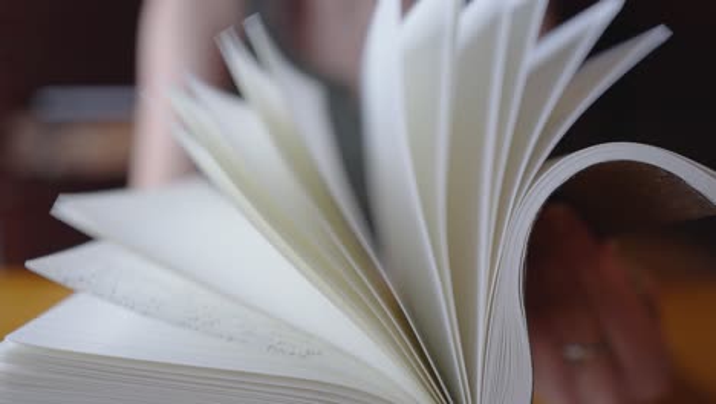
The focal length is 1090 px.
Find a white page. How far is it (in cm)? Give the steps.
Location: (328, 170)
Opposite edges: (248, 20), (426, 381)
Apparent size = sqrt((426 - 248)^2 + (381 - 20)^2) = 402 px
Real size ≈ 12.5 cm
Distance from the camera = focal length * real size / apparent size = 1090 * 12.5 / 402 = 33.9 cm
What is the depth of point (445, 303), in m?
0.283
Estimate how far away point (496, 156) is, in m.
0.293
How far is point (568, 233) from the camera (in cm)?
42.1
